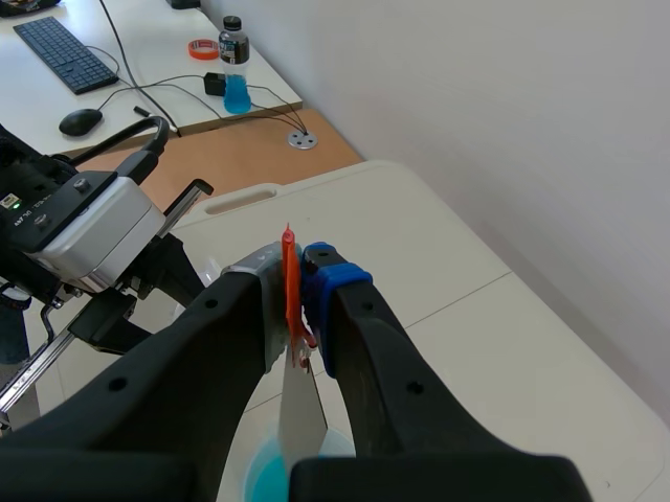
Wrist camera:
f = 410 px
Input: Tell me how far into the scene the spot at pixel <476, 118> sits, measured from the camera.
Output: 68.3 cm.
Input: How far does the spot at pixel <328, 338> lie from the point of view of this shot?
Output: 10.5 cm.
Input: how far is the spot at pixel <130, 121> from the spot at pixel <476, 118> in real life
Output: 78.2 cm.
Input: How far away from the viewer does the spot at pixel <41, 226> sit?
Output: 18.1 cm.
